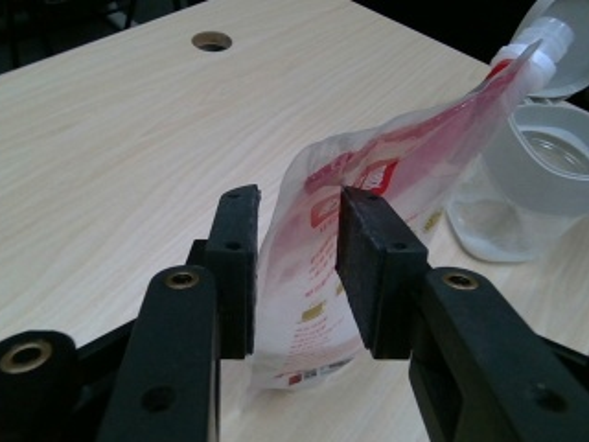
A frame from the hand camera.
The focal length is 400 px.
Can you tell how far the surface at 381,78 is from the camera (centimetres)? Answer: roughly 48.6 cm
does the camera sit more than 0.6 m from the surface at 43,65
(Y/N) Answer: N
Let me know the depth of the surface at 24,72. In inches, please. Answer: roughly 15.6 in
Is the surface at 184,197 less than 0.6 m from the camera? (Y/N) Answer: Y
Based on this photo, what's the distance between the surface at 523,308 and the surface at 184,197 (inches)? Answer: roughly 11.0 in
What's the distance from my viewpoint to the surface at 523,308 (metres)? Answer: roughly 0.312 m
